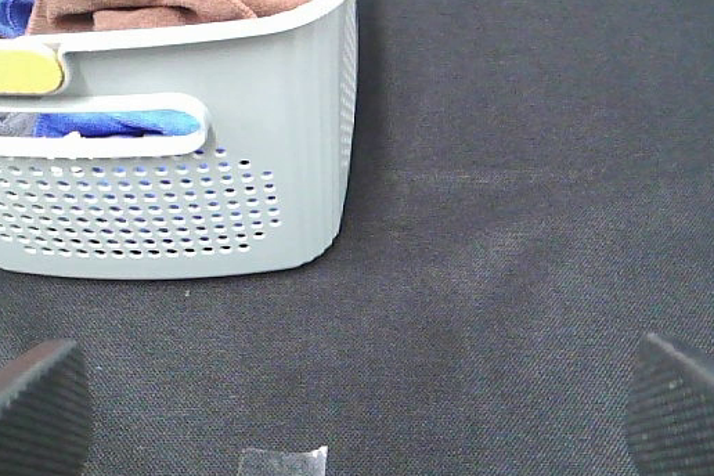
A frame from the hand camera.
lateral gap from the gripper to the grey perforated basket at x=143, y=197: left: 0.108 metres
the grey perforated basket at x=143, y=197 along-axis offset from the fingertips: 0.232 metres
